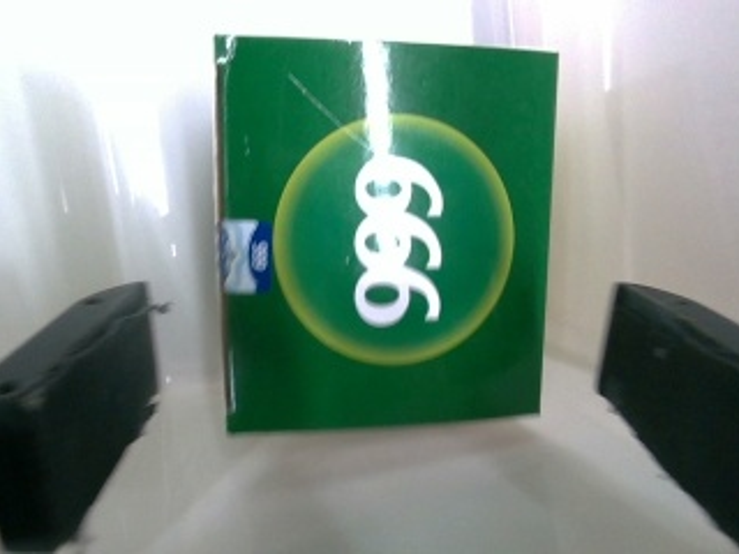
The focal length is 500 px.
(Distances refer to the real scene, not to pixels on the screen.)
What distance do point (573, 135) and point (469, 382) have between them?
124mm

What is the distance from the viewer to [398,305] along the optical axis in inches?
4.75

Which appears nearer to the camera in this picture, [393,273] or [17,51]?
[393,273]

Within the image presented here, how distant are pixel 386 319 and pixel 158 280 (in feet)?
0.324

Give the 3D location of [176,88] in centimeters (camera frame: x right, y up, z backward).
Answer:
(-6.7, 6.6, -17.0)

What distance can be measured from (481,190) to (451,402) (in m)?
0.053

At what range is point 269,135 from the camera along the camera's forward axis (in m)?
0.109

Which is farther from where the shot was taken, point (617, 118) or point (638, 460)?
point (638, 460)

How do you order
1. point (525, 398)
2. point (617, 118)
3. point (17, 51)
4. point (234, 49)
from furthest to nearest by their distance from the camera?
point (617, 118)
point (17, 51)
point (525, 398)
point (234, 49)

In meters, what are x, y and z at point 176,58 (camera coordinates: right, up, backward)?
(-0.067, 0.076, -0.169)

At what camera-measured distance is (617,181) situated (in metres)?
0.208

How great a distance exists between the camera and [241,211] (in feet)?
0.363

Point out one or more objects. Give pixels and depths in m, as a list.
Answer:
- green box (384, 236): 0.118 m

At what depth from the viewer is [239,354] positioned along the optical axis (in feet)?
0.377

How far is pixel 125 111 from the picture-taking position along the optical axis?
16.8 centimetres

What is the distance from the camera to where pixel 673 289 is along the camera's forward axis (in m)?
0.219

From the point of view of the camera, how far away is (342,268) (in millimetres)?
117

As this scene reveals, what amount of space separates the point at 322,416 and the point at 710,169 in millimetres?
195
